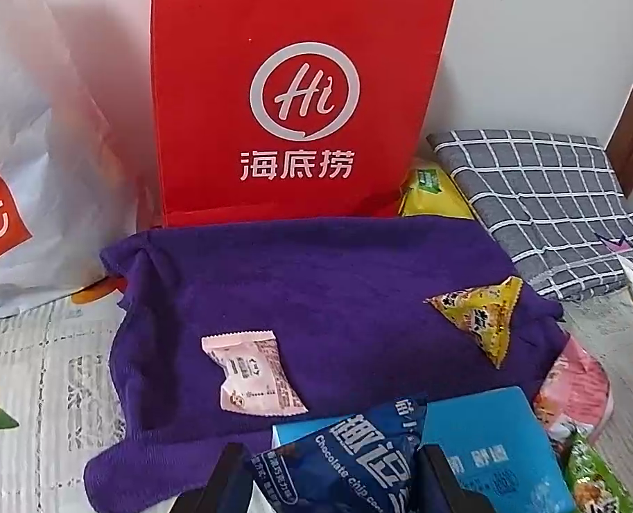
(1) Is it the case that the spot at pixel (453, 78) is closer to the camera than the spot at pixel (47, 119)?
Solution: No
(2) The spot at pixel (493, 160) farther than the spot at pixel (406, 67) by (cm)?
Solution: About 15.2cm
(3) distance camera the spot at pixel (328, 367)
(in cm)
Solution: About 29.4cm
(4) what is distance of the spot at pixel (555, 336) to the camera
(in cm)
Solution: About 31.2cm
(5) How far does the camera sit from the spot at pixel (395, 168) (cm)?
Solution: About 38.2cm
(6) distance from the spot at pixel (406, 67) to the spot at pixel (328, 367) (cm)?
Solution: About 24.5cm
